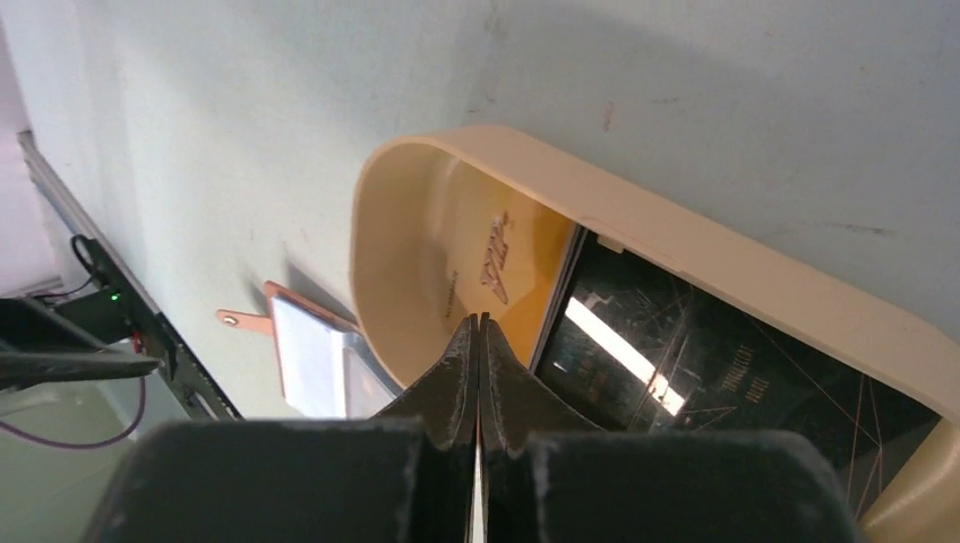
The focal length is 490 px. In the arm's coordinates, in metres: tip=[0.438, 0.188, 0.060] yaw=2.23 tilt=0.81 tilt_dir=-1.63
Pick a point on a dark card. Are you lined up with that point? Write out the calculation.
Dark card: at (702, 375)
Spot straight below the gripper: (534, 293)
Error right in the picture ≈ 0.060 m
Error up in the picture ≈ -0.005 m
Picture right, in the arm's axes = (cos(yaw), sin(yaw)) = (cos(2.23), sin(2.23)) = (-0.612, 0.790)
Picture up, in the arm's axes = (-sin(yaw), cos(yaw)) = (-0.790, -0.612)
Move = error right × picture right + error up × picture up = 0.060 × (-0.612, 0.790) + (-0.005) × (-0.790, -0.612) = (-0.033, 0.050) m
Target = tip + move = (0.438, 0.188) + (-0.033, 0.050) = (0.405, 0.238) m
Distance to move = √((-0.033)² + 0.050²) = 0.060 m
Lined up (within 0.02 m)? 0.060 ≥ 0.02, so no
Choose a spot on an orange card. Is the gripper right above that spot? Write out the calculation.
Orange card: at (510, 260)
Spot straight below the gripper: (534, 293)
Error right in the picture ≈ -0.012 m
Error up in the picture ≈ 0.009 m
Picture right, in the arm's axes = (cos(yaw), sin(yaw)) = (cos(2.23), sin(2.23)) = (-0.612, 0.790)
Picture up, in the arm's axes = (-sin(yaw), cos(yaw)) = (-0.790, -0.612)
Move = error right × picture right + error up × picture up = -0.012 × (-0.612, 0.790) + 0.009 × (-0.790, -0.612) = (0.000, -0.015) m
Target = tip + move = (0.438, 0.188) + (0.000, -0.015) = (0.438, 0.173) m
Distance to move = √(0.000² + (-0.015)²) = 0.015 m
Lined up (within 0.02 m)? 0.015 < 0.02, so yes
